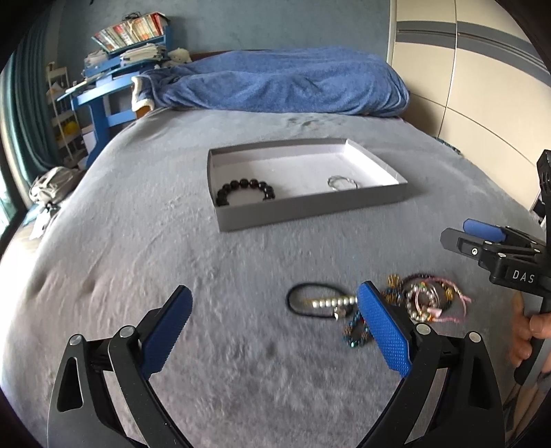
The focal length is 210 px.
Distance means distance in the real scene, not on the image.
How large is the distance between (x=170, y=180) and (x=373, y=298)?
358 mm

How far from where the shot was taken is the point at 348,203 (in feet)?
0.89

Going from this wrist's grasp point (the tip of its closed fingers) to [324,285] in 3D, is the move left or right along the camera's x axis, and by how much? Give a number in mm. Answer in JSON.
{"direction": "right", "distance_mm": 46}

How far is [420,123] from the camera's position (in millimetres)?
1260

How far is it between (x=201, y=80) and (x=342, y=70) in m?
0.69

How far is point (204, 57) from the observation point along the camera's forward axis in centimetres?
116.7

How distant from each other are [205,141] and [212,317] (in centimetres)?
45.1

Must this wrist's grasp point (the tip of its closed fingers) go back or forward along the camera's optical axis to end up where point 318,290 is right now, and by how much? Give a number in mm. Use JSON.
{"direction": "forward", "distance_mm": 60}

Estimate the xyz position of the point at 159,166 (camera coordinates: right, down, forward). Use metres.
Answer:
(-0.240, -0.127, 0.379)

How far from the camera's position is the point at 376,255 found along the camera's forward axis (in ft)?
0.73

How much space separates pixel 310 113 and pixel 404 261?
0.80 metres

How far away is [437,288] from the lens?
18.4cm

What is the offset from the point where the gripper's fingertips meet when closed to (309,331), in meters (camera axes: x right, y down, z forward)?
(0.028, 0.051, 0.028)

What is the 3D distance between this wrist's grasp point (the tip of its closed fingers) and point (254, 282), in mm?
70

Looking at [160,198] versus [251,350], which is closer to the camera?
[251,350]

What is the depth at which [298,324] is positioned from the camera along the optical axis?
0.540ft

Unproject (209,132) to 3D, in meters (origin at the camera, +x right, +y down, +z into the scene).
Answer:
(-0.187, -0.268, 0.535)

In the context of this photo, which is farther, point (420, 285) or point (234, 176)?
point (234, 176)

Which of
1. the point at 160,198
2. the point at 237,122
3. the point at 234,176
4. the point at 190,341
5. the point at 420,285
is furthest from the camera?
the point at 237,122

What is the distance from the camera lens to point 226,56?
89.4 cm

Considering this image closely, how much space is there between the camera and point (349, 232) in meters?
0.25

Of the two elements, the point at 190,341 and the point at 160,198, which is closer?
the point at 190,341

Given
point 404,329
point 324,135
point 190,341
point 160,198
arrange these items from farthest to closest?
point 324,135 → point 160,198 → point 190,341 → point 404,329

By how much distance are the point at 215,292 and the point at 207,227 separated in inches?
3.67

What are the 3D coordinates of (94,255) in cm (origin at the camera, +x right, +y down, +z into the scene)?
(-23.4, 3.5, 19.9)

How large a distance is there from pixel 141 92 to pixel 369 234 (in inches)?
41.14

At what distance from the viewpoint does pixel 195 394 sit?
0.369 ft
